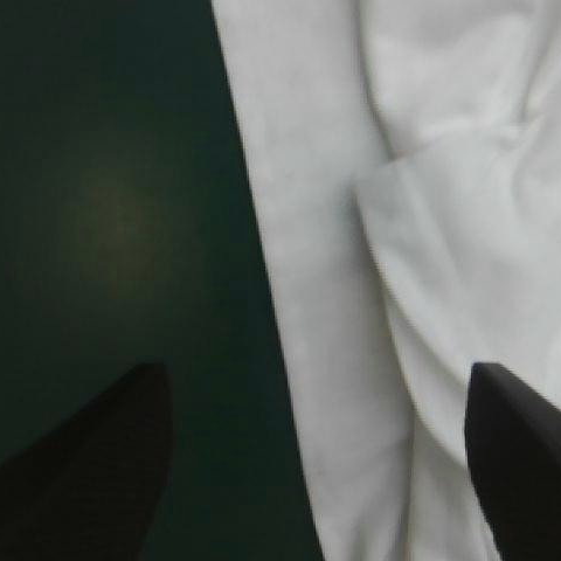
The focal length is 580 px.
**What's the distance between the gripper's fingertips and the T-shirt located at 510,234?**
approx. 92 mm

